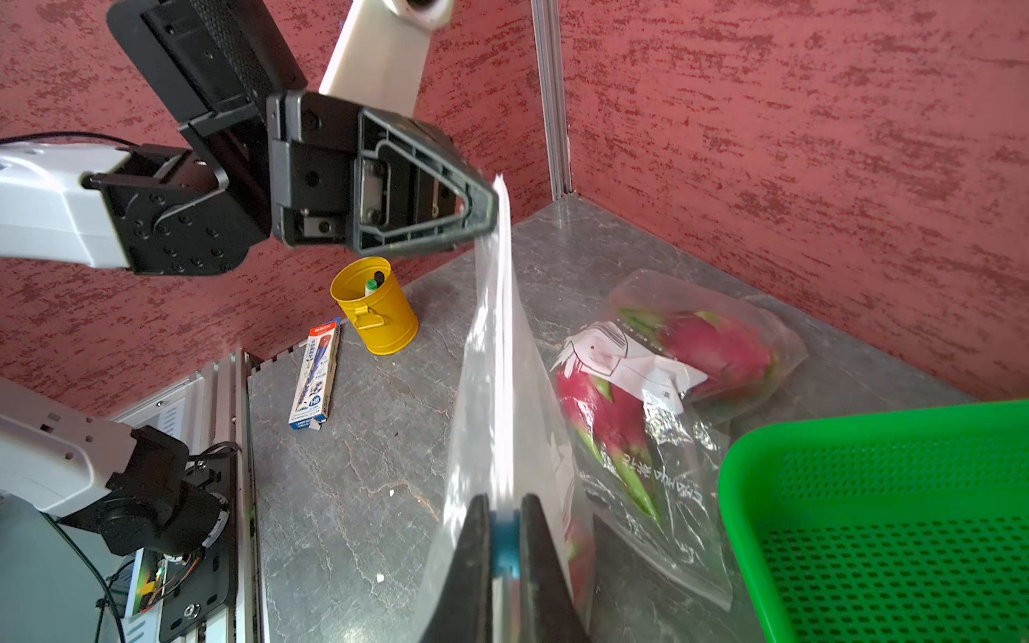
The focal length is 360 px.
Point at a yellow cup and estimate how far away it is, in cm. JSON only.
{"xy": [383, 320], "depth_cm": 53.5}
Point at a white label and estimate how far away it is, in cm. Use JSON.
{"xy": [602, 351], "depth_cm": 38.9}
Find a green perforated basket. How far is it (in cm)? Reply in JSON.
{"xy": [877, 510], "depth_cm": 31.7}
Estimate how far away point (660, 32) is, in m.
0.49
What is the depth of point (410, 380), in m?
0.54
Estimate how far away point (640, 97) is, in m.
0.56
